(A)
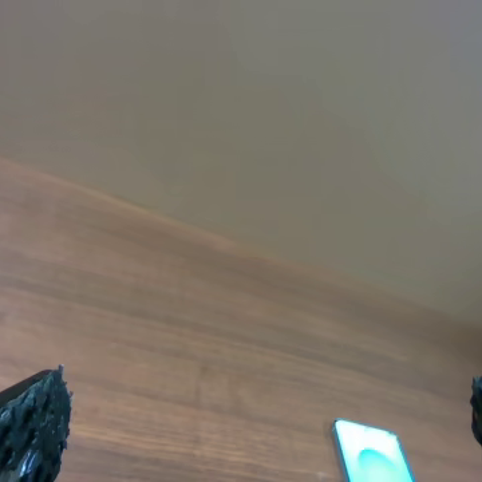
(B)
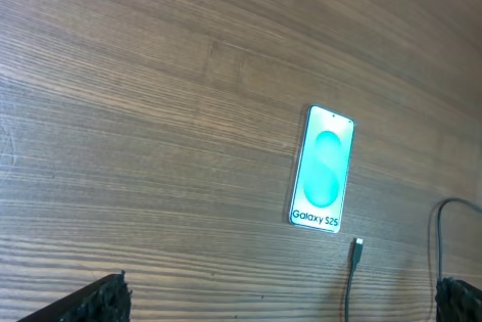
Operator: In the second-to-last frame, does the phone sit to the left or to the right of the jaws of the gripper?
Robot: Right.
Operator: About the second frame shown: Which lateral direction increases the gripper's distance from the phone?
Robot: Left.
